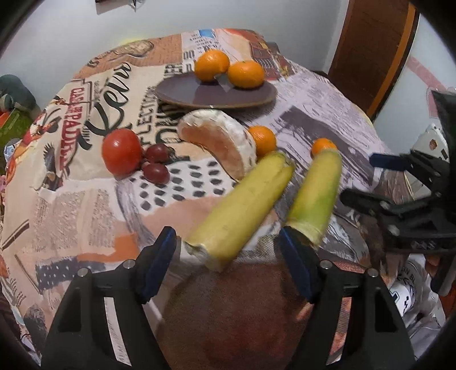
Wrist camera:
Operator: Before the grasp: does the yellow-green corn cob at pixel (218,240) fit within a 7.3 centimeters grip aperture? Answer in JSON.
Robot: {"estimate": true}
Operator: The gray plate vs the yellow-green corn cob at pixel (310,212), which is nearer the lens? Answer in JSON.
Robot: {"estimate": "yellow-green corn cob"}
